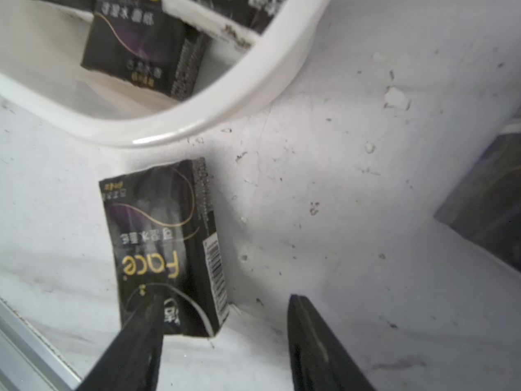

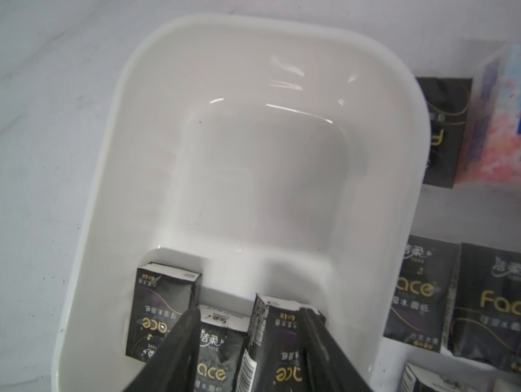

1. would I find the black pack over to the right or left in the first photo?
Left.
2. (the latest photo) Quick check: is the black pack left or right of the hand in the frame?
Right.
